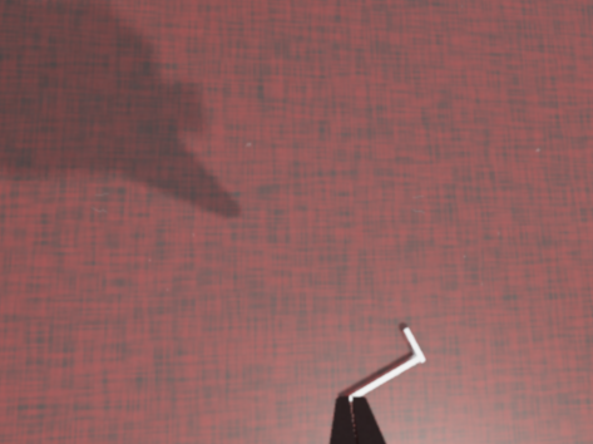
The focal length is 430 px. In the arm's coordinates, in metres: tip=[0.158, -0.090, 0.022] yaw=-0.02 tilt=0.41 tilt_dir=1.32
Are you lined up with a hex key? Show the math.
Hex key: at (395, 369)
Going straight down, the gripper lands at: (318, 363)
Offset right in the picture: about 0.047 m
Offset up in the picture: about -0.004 m
Picture right, in the arm's axes = (cos(yaw), sin(yaw)) = (cos(-0.02), sin(-0.02)) = (1.000, -0.020)
Picture up, in the arm's axes = (-sin(yaw), cos(yaw)) = (0.020, 1.000)
Move = offset right * picture right + offset up * picture up = 0.047 * (1.000, -0.020) + (-0.004) * (0.020, 1.000) = (0.047, -0.005) m
New position = tip + move = (0.158, -0.090) + (0.047, -0.005) = (0.205, -0.095) m
Distance to move = sqrt(0.047^2 + (-0.005)^2) = 0.047 m
Lined up (within 0.02 m)? 0.047 >= 0.02, so no
